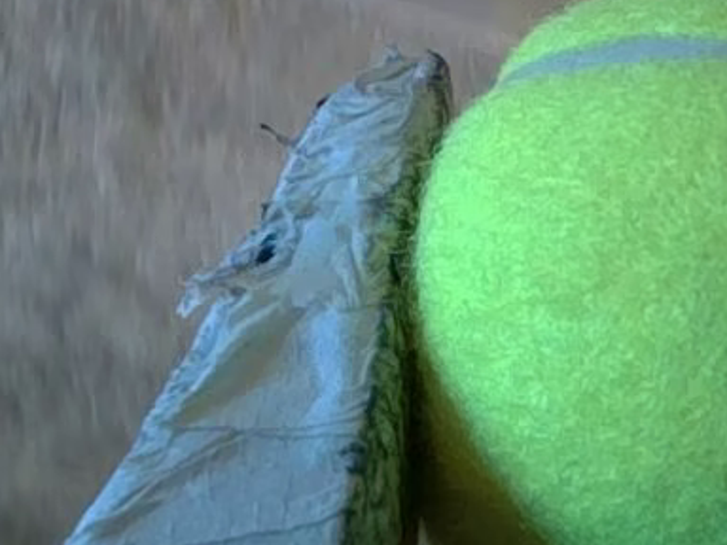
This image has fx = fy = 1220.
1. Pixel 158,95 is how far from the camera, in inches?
17.6 in
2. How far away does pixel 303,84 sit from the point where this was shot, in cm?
43.1 cm
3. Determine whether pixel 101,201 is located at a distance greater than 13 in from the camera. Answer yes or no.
yes
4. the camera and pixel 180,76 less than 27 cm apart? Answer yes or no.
no
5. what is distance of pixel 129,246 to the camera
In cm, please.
48.8 cm
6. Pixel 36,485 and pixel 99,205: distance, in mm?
151 mm
